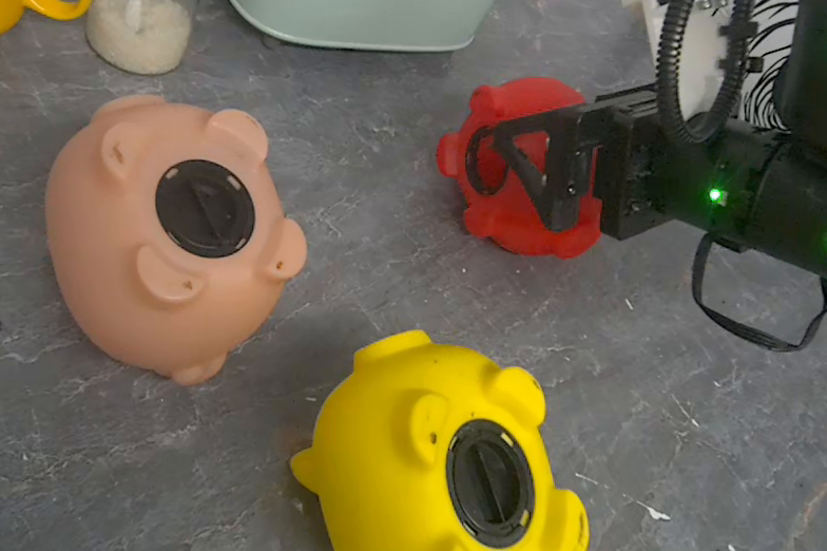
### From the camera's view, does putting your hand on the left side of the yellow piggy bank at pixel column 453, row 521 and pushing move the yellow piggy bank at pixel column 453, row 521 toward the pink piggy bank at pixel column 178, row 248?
no

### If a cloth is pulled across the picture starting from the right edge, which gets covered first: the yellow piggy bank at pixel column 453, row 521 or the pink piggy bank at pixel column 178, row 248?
the yellow piggy bank

